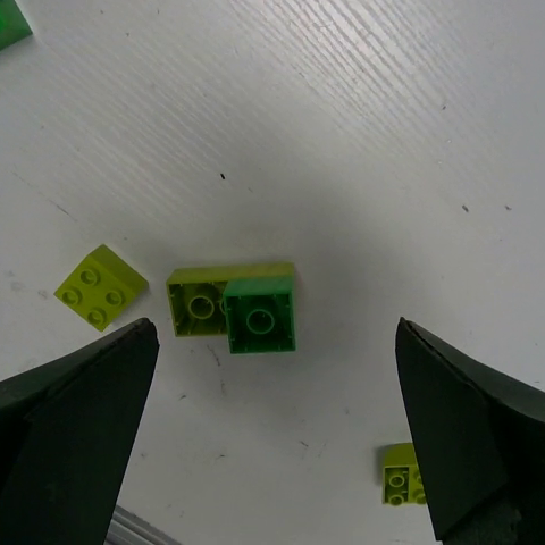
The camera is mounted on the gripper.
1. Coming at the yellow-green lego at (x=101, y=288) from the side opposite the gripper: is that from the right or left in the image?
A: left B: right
A: left
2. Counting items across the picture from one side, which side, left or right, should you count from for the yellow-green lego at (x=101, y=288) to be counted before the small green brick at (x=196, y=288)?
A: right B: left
B: left
